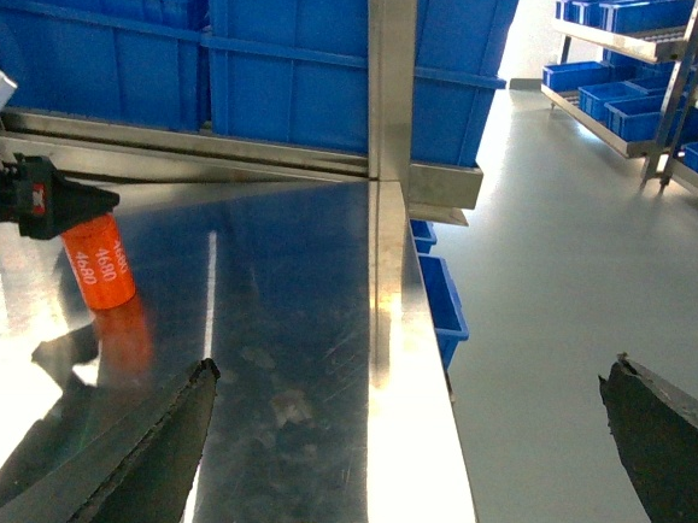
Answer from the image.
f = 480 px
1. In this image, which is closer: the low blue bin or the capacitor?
capacitor
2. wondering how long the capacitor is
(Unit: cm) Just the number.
8.9
